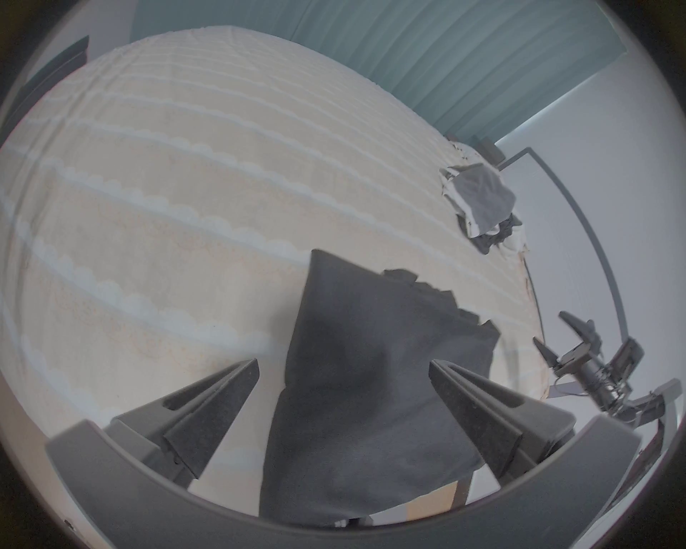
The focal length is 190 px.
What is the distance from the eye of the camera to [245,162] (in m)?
0.159

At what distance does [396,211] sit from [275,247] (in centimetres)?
18.7

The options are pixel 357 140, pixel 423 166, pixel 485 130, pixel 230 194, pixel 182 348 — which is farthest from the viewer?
pixel 485 130

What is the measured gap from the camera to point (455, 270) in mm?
289

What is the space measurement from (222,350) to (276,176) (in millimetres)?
165

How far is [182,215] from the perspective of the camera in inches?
4.48

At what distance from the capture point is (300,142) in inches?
8.25

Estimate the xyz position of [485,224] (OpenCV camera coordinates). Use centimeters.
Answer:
(34.3, -12.1, 36.7)

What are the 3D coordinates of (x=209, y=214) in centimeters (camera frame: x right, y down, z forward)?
(-10.6, -4.8, 12.6)

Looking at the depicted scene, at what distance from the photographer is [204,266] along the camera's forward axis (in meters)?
0.113

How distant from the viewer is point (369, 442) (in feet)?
0.345

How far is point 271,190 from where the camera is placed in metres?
0.163

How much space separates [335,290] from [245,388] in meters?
0.092

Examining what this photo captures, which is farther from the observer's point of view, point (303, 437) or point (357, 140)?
point (357, 140)

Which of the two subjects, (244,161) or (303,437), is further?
(244,161)

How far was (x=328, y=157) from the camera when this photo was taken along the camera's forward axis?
0.741 feet

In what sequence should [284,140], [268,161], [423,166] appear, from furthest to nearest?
[423,166]
[284,140]
[268,161]

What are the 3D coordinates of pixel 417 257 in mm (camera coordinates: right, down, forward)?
(102, -24, 241)

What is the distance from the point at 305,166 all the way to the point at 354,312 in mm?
174

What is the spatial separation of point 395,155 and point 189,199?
1.246 ft

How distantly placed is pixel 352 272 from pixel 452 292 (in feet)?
0.633

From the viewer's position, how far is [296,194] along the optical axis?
0.176 meters

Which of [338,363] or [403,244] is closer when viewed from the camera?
[338,363]
